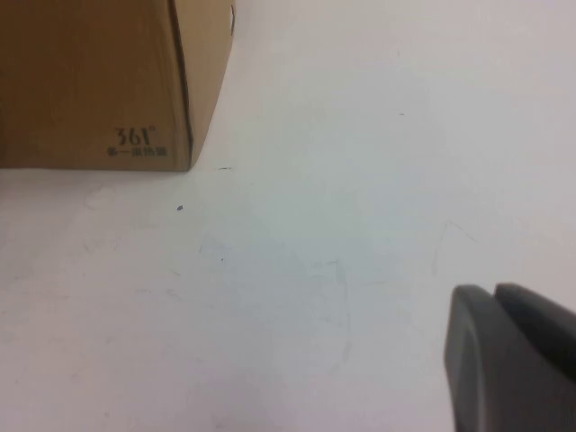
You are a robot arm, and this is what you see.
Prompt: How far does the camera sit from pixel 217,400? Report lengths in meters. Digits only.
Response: 0.237

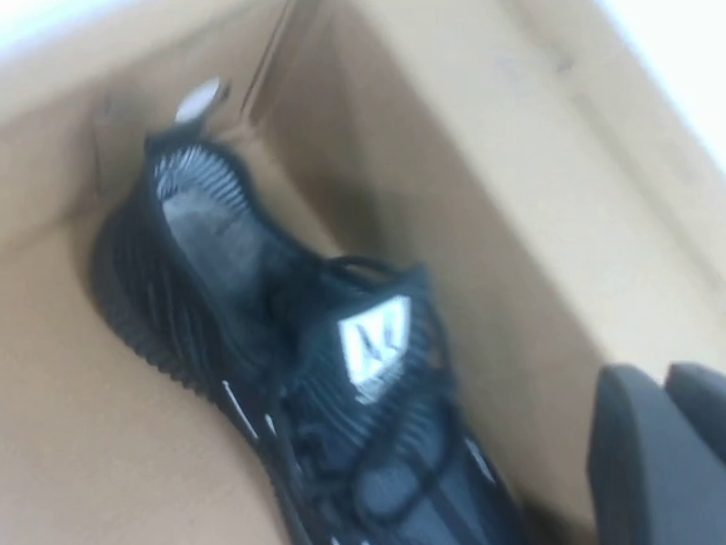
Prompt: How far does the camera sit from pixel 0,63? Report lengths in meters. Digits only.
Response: 0.226

